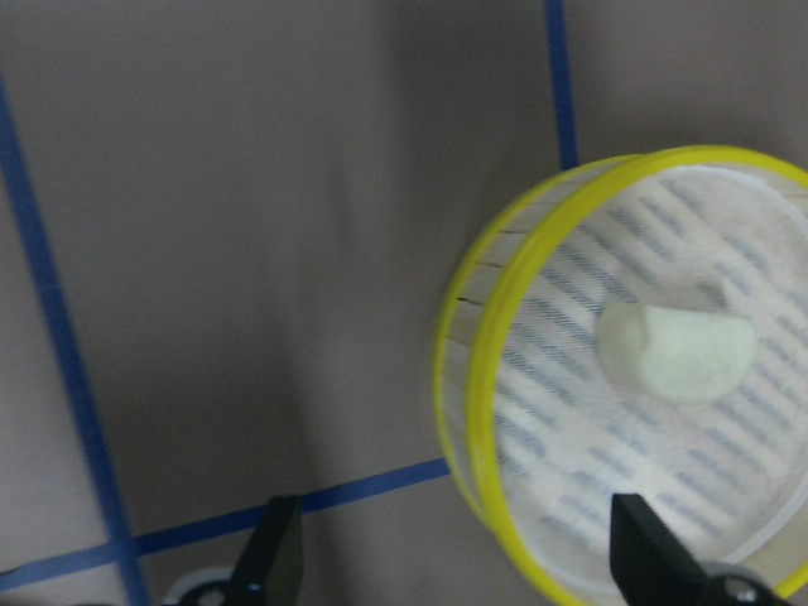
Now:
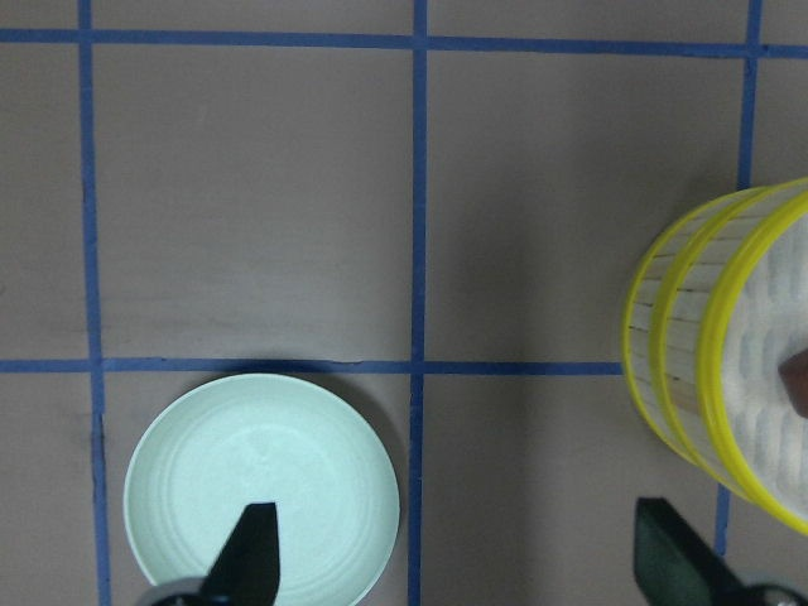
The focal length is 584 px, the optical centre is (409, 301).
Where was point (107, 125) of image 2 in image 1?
out of view
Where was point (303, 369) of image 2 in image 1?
out of view
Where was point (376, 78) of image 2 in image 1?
out of view
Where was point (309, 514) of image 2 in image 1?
out of view
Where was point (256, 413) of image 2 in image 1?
out of view
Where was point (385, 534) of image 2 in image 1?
out of view
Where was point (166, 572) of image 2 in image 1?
out of view
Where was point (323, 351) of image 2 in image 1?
out of view
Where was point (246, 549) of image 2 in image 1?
on the gripper
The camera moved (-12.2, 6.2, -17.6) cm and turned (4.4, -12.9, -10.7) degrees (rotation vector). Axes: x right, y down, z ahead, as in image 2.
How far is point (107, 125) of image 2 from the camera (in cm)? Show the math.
In image 1: out of view, so can't triangulate
Estimated depth ≈ 42.9 cm
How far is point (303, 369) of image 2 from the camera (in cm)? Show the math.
In image 1: out of view, so can't triangulate
Estimated depth ≈ 44.5 cm
